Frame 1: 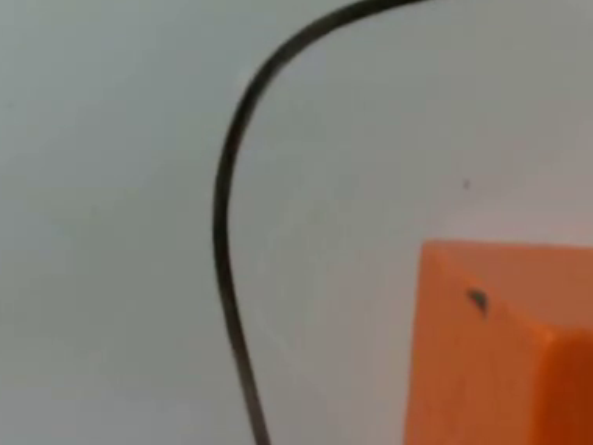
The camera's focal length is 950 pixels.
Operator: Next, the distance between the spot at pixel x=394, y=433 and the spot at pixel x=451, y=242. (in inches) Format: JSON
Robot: {"estimate_in": 1.0}
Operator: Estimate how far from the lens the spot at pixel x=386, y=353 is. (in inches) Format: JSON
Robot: {"estimate_in": 4.9}
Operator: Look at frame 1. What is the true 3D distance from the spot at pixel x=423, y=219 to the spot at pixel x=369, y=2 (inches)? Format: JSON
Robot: {"estimate_in": 1.1}
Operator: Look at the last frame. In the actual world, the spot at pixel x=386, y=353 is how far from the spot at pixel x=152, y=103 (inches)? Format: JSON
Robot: {"estimate_in": 1.7}
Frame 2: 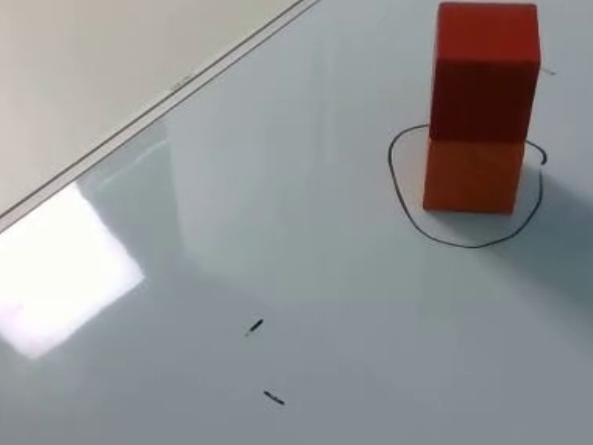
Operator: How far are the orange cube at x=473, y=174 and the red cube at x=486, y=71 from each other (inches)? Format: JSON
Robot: {"estimate_in": 2.5}
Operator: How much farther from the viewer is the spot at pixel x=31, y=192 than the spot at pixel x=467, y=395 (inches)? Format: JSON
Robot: {"estimate_in": 4.9}
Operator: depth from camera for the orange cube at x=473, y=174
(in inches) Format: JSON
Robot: {"estimate_in": 20.4}
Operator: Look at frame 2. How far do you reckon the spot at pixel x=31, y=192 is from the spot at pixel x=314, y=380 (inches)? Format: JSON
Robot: {"estimate_in": 9.0}
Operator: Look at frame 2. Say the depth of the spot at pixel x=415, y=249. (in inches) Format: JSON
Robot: {"estimate_in": 20.7}
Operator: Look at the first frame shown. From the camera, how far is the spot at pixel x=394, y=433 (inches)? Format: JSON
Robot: {"estimate_in": 4.9}
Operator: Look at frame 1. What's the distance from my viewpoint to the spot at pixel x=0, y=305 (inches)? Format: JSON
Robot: {"estimate_in": 4.9}
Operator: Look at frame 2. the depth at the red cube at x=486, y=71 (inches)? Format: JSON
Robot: {"estimate_in": 18.6}
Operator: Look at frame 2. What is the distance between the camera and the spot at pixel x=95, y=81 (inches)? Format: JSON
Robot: {"estimate_in": 26.1}
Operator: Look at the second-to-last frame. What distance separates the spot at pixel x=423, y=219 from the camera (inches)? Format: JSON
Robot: {"estimate_in": 4.8}
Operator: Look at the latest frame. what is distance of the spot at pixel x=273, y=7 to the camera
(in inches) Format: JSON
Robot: {"estimate_in": 28.3}
